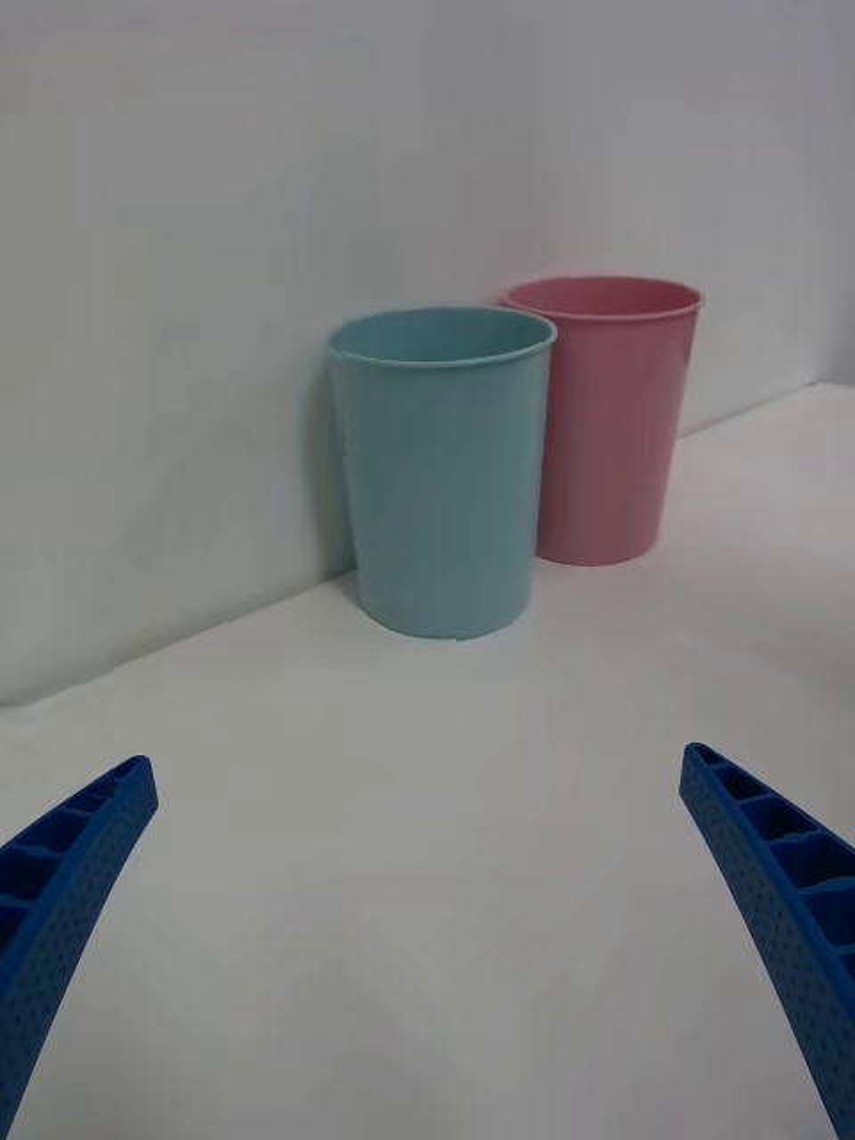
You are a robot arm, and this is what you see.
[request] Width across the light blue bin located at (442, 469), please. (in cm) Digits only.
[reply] 15.2
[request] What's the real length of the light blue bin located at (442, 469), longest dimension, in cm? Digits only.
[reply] 26.9
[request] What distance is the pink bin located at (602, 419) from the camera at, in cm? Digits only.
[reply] 56.8
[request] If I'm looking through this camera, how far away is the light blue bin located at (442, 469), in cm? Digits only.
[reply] 48.3
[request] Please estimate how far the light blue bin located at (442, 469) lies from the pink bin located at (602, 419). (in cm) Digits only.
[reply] 16.6
